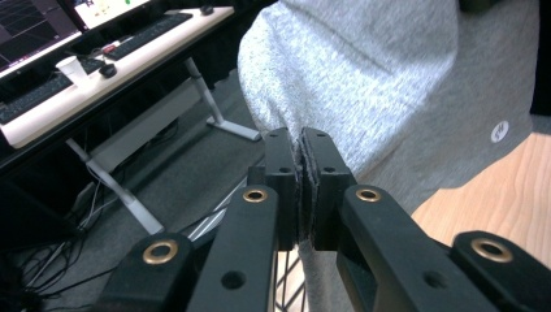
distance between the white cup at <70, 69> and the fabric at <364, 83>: 118cm
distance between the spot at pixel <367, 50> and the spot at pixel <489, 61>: 8cm
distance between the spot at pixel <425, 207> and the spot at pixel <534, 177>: 16cm
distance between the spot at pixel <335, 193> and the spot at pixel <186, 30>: 124cm
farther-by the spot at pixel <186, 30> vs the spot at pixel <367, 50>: 99cm
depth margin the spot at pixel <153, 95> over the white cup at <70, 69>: 78cm
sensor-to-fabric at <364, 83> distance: 16cm
